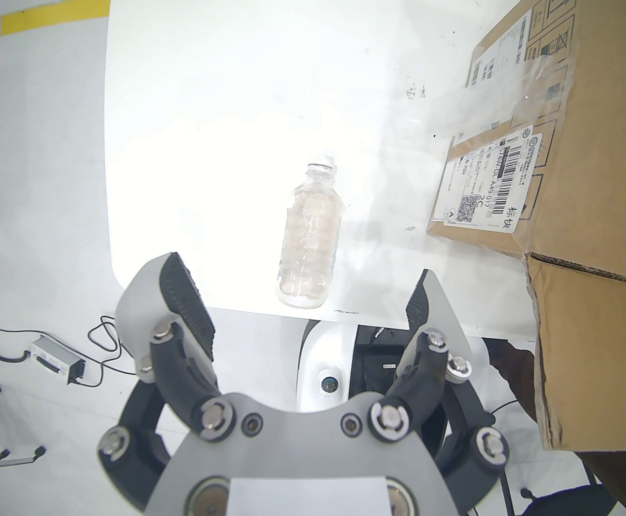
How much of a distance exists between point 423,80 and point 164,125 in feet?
1.106

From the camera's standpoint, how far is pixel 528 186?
16.1 centimetres

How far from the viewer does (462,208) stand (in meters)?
0.240

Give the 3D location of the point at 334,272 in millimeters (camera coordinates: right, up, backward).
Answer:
(42, -18, -332)

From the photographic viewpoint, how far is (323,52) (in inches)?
10.74

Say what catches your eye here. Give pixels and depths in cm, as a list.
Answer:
- small power adapter (53, 359): 105.1 cm

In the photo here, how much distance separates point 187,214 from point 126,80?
0.195m

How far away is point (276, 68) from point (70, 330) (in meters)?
1.507

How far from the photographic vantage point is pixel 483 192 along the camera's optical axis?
0.211 m

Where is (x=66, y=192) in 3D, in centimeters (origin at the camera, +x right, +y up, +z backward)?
(-104.4, 29.6, -95.4)

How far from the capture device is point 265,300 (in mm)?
345

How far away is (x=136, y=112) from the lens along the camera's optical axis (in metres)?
0.298

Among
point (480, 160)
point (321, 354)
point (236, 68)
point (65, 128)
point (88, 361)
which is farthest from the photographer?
point (88, 361)

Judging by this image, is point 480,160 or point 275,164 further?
point 275,164

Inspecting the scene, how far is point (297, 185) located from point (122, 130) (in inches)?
9.98

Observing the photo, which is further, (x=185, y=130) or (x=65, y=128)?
(x=65, y=128)

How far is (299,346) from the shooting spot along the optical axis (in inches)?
41.25

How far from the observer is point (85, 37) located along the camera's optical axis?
0.826 m
